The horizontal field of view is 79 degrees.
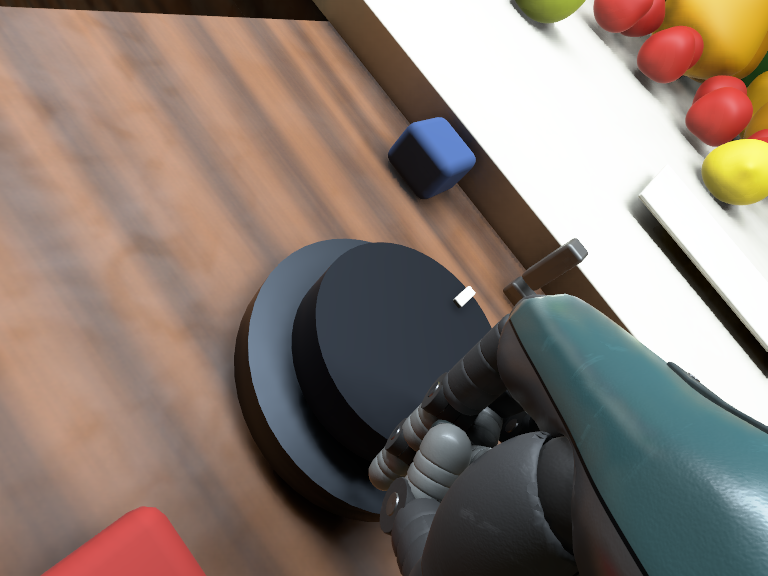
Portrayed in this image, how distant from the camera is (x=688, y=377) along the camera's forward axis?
0.095m

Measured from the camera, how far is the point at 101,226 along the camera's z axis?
0.714ft

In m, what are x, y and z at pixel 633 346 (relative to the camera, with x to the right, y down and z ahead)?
(0.056, 0.013, 0.105)

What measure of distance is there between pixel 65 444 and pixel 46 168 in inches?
5.02

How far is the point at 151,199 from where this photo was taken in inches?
9.40

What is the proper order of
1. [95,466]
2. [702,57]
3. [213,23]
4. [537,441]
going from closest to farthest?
[537,441], [95,466], [213,23], [702,57]

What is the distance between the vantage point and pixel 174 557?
0.457 ft

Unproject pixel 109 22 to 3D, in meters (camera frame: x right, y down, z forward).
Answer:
(-0.165, -0.159, 0.281)

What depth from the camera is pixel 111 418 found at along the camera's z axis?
7.18 inches

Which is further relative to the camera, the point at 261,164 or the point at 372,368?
the point at 261,164

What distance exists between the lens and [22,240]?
0.196 m

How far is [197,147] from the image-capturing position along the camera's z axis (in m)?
0.272

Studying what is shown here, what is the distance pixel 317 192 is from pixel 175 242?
103 millimetres

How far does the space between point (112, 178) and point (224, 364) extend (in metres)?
0.109

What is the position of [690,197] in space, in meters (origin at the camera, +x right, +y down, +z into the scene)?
(0.373, -0.110, 0.572)

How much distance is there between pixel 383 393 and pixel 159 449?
0.301 feet

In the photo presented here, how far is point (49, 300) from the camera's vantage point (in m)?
0.191

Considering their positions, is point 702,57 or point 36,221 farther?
point 702,57

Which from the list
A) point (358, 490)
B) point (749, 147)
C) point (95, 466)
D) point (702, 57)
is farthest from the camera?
point (702, 57)

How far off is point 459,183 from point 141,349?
292mm

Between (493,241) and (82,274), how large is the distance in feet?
0.974

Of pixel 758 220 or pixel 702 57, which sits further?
pixel 702 57

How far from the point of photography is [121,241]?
0.219 metres
